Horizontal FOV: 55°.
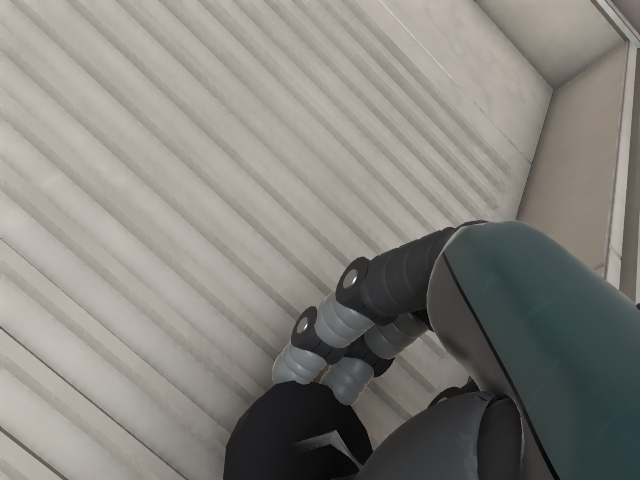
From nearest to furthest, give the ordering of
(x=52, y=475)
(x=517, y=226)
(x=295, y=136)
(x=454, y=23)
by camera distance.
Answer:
(x=517, y=226) → (x=52, y=475) → (x=295, y=136) → (x=454, y=23)

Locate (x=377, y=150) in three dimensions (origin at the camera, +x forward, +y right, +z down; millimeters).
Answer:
(347, 33, -51)

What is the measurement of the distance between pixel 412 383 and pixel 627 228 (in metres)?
0.145

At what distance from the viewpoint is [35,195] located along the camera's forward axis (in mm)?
210

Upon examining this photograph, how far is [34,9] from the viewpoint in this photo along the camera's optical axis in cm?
24.4

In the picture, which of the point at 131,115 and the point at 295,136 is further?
the point at 295,136

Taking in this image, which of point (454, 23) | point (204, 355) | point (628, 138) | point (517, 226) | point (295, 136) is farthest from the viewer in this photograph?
point (454, 23)

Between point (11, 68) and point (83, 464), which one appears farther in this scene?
point (11, 68)

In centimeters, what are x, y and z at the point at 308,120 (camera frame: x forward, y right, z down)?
(32.2, -0.6, -6.3)

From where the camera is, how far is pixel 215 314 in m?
0.235

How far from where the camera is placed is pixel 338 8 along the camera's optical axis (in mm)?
384

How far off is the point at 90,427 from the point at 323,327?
3.08 inches

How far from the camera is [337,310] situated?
182 mm

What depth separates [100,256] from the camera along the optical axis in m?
0.214

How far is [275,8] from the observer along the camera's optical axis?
1.137ft

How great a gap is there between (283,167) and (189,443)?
13.9 centimetres

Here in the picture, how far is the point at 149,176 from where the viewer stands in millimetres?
242

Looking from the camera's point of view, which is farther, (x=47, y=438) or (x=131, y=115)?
(x=131, y=115)

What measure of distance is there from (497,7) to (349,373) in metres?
0.434

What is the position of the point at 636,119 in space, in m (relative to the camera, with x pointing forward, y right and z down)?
(0.410, 0.212, -0.081)

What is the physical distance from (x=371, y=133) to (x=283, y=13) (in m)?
0.085

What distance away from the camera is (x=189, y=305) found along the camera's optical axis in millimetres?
230

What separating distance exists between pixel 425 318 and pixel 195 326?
89 mm
